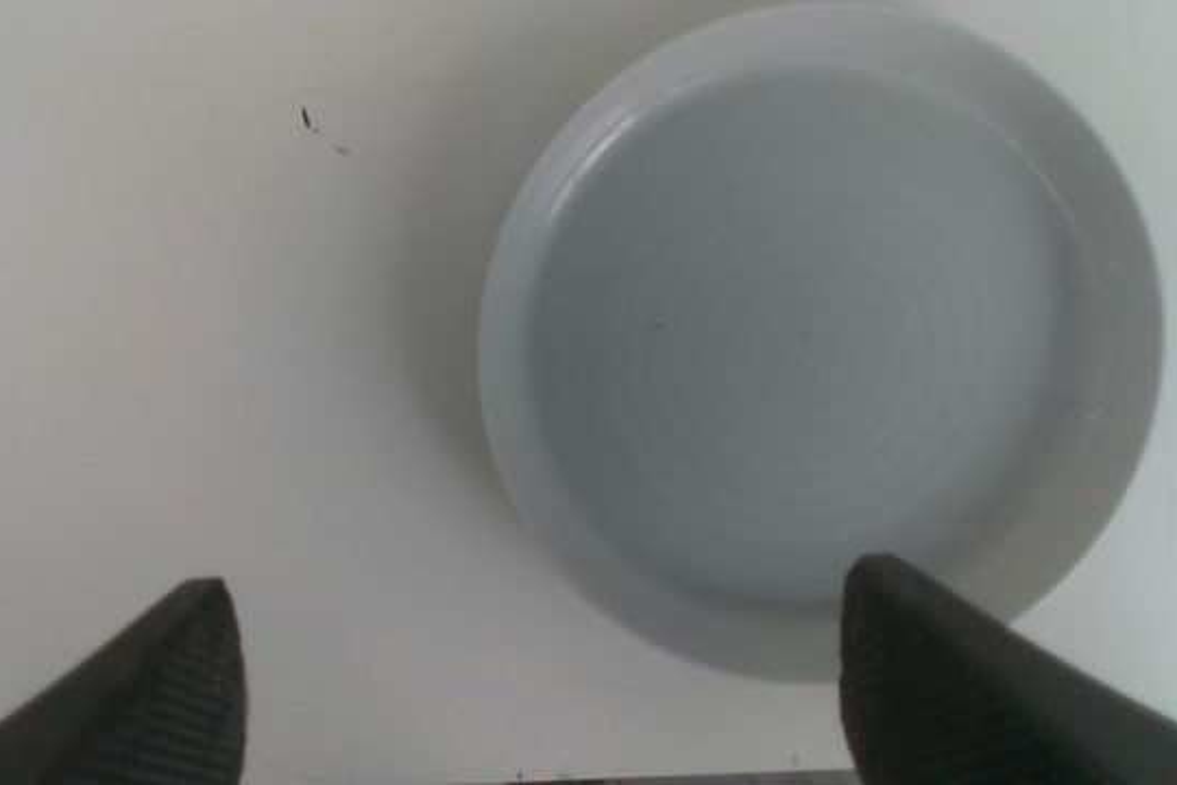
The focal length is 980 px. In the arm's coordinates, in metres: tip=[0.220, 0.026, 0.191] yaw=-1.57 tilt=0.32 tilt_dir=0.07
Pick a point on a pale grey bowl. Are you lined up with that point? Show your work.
Pale grey bowl: pixel (822, 328)
Spot straight below the gripper: (554, 467)
Gap right in the picture ≈ 0.075 m
Gap up in the picture ≈ 0.035 m
Picture right, in the arm's axes = (cos(yaw), sin(yaw)) = (cos(-1.57), sin(-1.57)) = (0.001, -1.000)
Picture up, in the arm's axes = (-sin(yaw), cos(yaw)) = (1.000, 0.001)
Move = gap right × picture right + gap up × picture up = 0.075 × (0.001, -1.000) + 0.035 × (1.000, 0.001) = (0.035, -0.075) m
Target = tip + move = (0.220, 0.026) + (0.035, -0.075) = (0.255, -0.049) m
Length of the move = √(0.035² + (-0.075)²) = 0.083 m
Lined up (within 0.02 m)? 0.083 ≥ 0.02, so no
